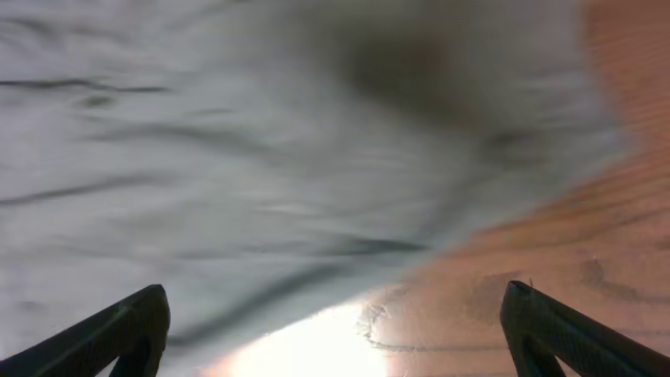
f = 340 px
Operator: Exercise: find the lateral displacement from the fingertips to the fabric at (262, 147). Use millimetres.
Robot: 53 millimetres left
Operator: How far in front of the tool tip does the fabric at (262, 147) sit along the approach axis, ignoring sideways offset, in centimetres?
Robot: ~17 centimetres
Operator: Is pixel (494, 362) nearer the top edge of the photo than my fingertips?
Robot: no
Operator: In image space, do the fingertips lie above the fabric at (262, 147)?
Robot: no
